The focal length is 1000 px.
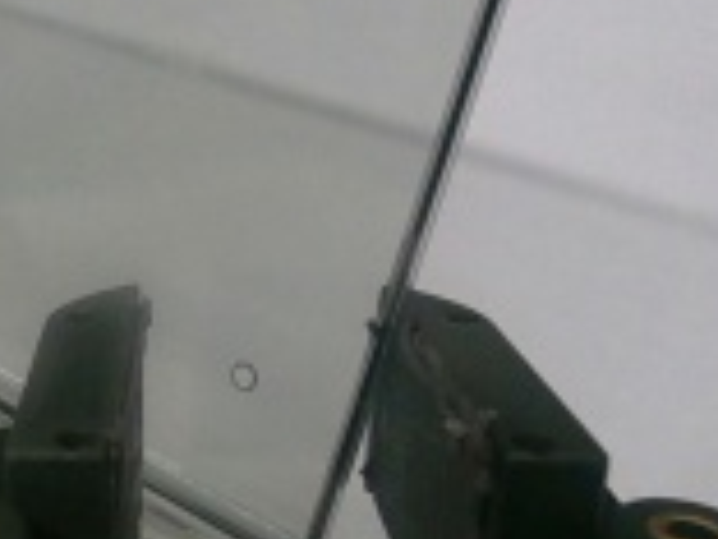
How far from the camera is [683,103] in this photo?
9.78 inches

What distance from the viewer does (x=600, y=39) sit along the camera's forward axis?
26.7 centimetres

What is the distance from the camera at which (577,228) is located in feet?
0.71

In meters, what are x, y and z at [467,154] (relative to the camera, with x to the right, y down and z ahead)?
(0.023, -0.025, 0.233)

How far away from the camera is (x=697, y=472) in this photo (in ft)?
0.57

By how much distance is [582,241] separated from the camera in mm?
213

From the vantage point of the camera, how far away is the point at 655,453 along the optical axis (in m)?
0.18

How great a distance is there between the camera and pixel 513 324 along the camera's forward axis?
19.6 cm

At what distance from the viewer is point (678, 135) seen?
239 millimetres

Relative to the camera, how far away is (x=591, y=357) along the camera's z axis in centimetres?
19.1
